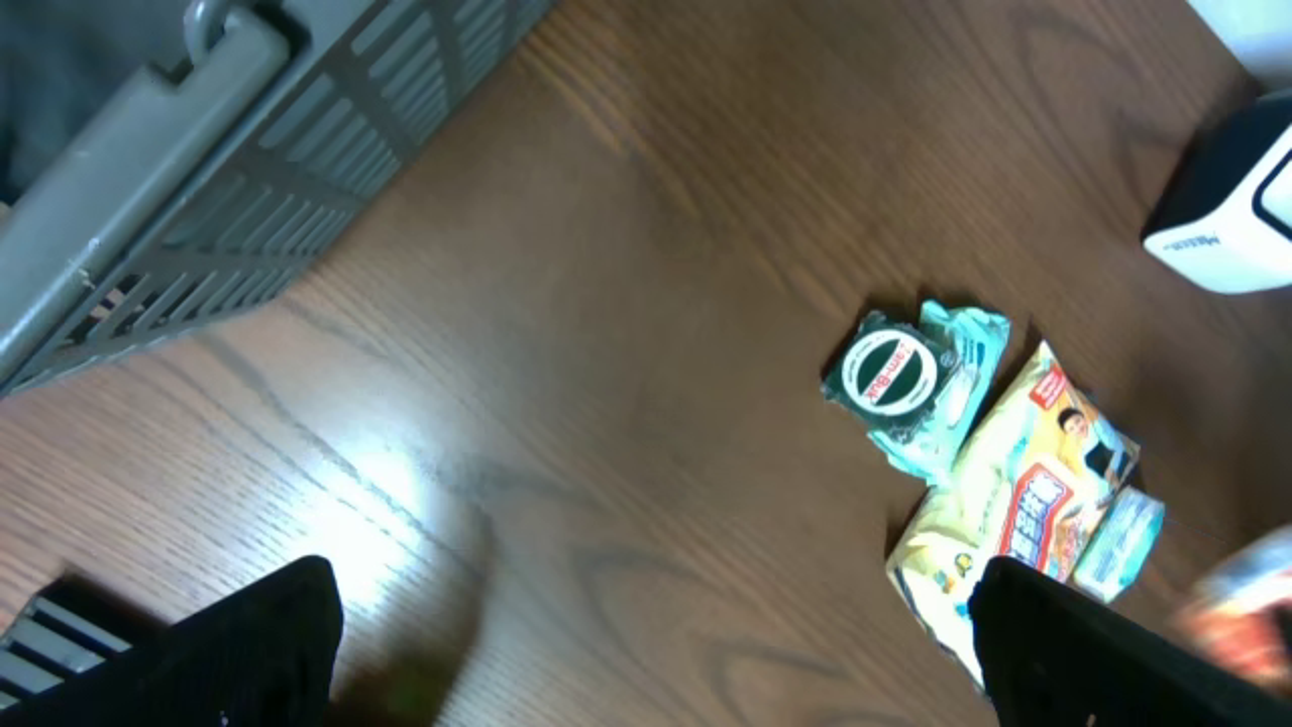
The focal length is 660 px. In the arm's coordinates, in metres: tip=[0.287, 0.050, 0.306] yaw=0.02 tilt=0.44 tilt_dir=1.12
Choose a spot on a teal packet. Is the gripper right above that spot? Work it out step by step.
Teal packet: at (939, 360)
Spot straight below the gripper: (541, 385)
Offset right in the picture ~ 0.241 m
Offset up in the picture ~ 0.017 m
Picture right, in the arm's axes = (cos(yaw), sin(yaw)) = (cos(0.02), sin(0.02)) = (1.000, 0.020)
Picture up, in the arm's axes = (-sin(yaw), cos(yaw)) = (-0.020, 1.000)
Move = offset right * picture right + offset up * picture up = 0.241 * (1.000, 0.020) + 0.017 * (-0.020, 1.000) = (0.241, 0.022) m
New position = tip + move = (0.287, 0.050) + (0.241, 0.022) = (0.528, 0.072) m
Length of the move = sqrt(0.241**2 + 0.022**2) = 0.242 m
Lined up (within 0.02 m)? 0.242 >= 0.02, so no
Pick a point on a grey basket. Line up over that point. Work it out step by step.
Grey basket: at (158, 209)
Spot straight below the gripper: (541, 385)
Offset right in the picture ~ -0.085 m
Offset up in the picture ~ 0.061 m
Picture right, in the arm's axes = (cos(yaw), sin(yaw)) = (cos(0.02), sin(0.02)) = (1.000, 0.020)
Picture up, in the arm's axes = (-sin(yaw), cos(yaw)) = (-0.020, 1.000)
Move = offset right * picture right + offset up * picture up = -0.085 * (1.000, 0.020) + 0.061 * (-0.020, 1.000) = (-0.086, 0.059) m
New position = tip + move = (0.287, 0.050) + (-0.086, 0.059) = (0.201, 0.109) m
Length of the move = sqrt((-0.086)**2 + 0.059**2) = 0.104 m
Lined up before the move (within 0.02 m)? 0.104 >= 0.02, so no
